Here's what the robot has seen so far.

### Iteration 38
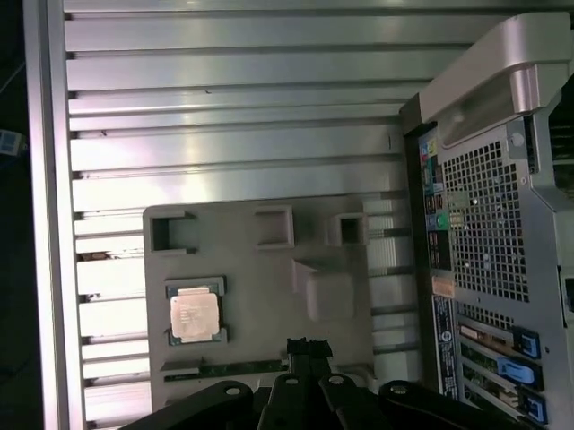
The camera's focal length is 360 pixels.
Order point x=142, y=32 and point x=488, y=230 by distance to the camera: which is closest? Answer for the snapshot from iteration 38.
Point x=488, y=230 is the nearer one.

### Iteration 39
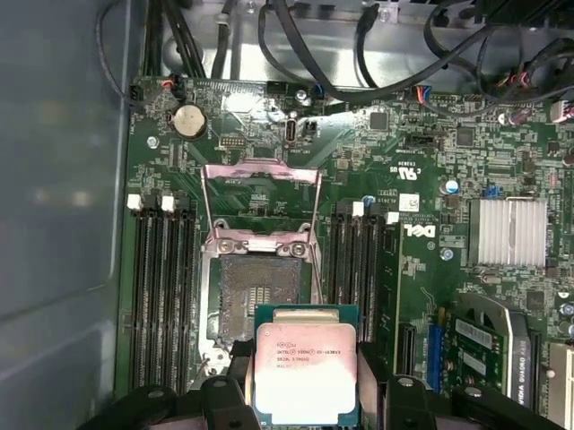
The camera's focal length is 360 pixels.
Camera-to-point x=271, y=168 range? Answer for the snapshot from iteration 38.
The depth is 36.0 cm.
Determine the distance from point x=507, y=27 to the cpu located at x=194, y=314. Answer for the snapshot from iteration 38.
Close to 31.9 cm.

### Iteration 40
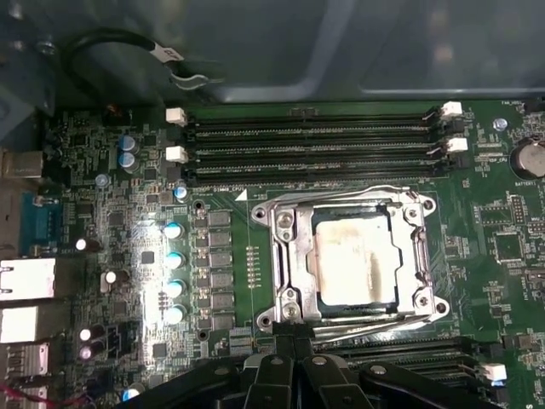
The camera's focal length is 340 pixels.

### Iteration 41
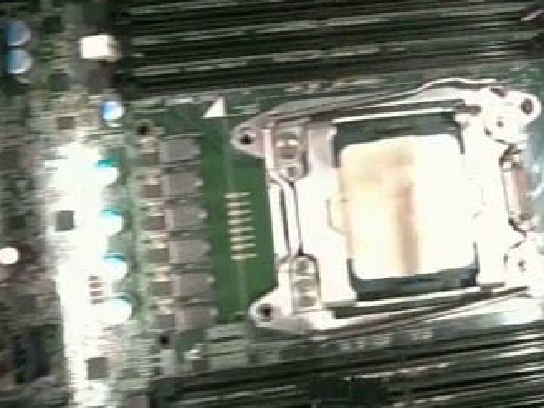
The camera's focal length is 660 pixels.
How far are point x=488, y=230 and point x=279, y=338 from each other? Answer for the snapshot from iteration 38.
Just about 20.8 cm.
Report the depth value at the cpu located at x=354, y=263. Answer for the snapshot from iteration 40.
Roughly 17.5 cm.
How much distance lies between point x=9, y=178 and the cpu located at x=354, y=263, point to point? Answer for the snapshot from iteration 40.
About 17.0 cm.
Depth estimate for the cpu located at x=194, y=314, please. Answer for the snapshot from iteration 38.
Around 32.7 cm.
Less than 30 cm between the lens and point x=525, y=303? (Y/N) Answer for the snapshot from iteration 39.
Y
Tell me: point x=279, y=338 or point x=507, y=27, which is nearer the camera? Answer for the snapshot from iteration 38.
Point x=507, y=27, it seems.
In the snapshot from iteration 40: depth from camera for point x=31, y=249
It's roughly 16.4 cm from the lens.
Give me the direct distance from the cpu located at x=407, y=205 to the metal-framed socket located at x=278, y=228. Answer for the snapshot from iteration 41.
About 4.2 cm apart.
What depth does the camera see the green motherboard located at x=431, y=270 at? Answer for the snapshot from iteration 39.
The green motherboard located at x=431, y=270 sits about 23.3 cm away.
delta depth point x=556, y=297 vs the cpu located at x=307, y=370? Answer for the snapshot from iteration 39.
Roughly 8.9 cm.
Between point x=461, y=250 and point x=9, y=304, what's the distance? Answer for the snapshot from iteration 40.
Somewhere around 22.4 cm.
